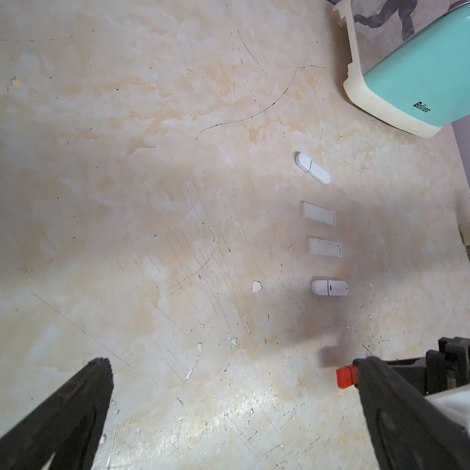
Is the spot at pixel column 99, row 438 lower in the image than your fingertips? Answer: Yes.
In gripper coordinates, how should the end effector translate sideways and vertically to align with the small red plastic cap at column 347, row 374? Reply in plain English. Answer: The in-plane displacement from the gripper axis to the small red plastic cap at column 347, row 374 amounts to 4.9 inches right and 6.8 inches down.
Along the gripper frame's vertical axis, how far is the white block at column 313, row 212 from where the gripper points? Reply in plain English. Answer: For the arm to point straight at the white block at column 313, row 212, its up/down shift in the end effector's frame is 1.9 inches down.
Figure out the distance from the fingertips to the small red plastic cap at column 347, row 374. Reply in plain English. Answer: The straight-line distance between the gripper tips and the small red plastic cap at column 347, row 374 is 9.6 inches.
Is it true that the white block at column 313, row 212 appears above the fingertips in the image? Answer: Yes.
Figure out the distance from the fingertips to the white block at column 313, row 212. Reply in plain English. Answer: The straight-line distance between the gripper tips and the white block at column 313, row 212 is 10.6 inches.
